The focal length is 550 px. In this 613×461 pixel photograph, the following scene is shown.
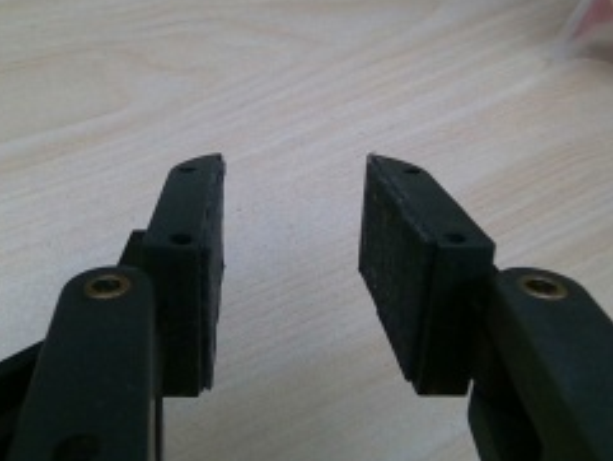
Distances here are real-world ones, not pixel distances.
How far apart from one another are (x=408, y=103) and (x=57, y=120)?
113 mm

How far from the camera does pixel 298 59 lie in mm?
186

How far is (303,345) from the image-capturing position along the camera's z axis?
14.1cm

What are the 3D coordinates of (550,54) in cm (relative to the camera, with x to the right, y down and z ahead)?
(9.0, -6.5, 20.9)

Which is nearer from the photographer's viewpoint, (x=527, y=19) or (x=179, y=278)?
(x=179, y=278)

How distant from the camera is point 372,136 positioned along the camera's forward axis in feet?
0.580

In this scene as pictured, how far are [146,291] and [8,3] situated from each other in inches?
6.18

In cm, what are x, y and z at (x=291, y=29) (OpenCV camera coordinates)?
(-0.6, -7.1, 19.3)

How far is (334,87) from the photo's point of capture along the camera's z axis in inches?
7.20

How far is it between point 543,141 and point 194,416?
0.140 meters

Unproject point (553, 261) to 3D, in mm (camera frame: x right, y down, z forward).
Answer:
(71, 9, 166)

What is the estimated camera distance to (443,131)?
183mm

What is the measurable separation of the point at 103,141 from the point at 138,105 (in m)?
0.017

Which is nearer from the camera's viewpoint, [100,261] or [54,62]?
[100,261]

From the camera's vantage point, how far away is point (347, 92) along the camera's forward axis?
183 millimetres

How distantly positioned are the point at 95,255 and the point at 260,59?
0.087 meters

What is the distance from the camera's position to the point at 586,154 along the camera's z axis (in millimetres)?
189

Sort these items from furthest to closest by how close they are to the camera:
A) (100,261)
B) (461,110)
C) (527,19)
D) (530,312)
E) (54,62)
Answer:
(527,19) > (461,110) > (54,62) > (100,261) > (530,312)

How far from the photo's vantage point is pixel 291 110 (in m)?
0.176

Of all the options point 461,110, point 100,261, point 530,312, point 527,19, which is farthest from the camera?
point 527,19

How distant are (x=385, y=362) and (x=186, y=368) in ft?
0.234

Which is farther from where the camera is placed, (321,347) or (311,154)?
(311,154)

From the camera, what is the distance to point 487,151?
182 millimetres
